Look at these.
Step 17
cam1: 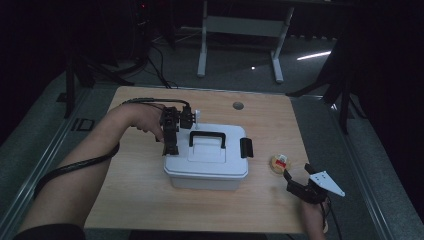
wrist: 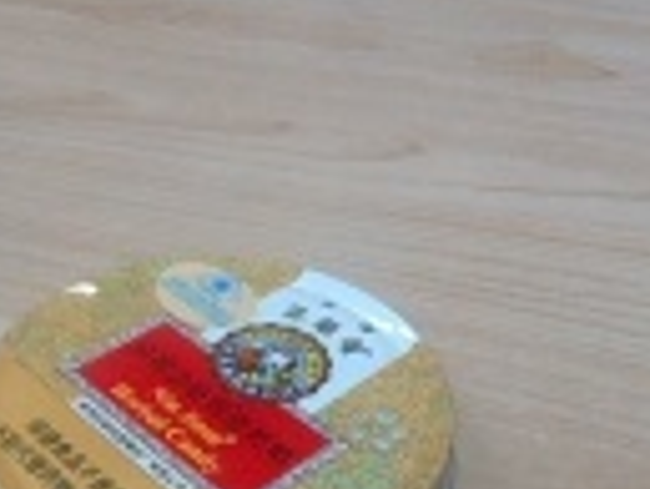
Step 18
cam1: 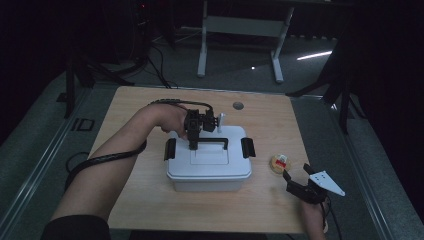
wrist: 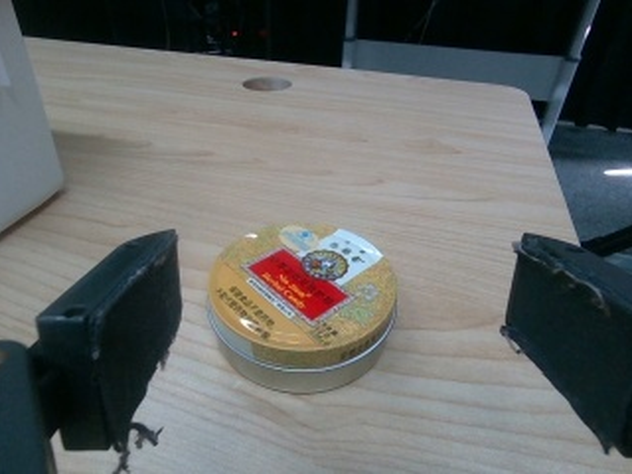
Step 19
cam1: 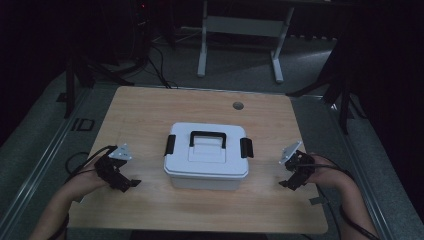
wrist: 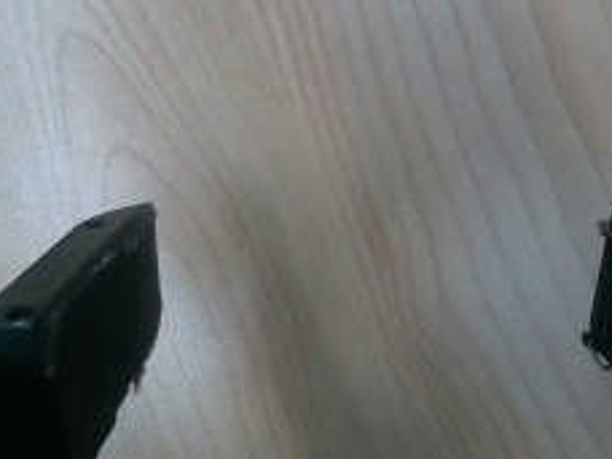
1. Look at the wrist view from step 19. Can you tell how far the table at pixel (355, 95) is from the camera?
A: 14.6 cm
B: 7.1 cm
A
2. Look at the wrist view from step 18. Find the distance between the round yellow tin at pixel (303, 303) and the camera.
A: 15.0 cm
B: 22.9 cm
A
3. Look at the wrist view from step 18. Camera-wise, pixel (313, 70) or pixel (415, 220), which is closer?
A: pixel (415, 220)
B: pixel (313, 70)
A
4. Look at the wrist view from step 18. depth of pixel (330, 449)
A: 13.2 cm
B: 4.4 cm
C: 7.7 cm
A
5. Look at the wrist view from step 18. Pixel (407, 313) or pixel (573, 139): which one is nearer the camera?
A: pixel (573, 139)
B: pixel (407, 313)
B
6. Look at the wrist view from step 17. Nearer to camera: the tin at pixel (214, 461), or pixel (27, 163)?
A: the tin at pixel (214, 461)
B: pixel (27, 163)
A
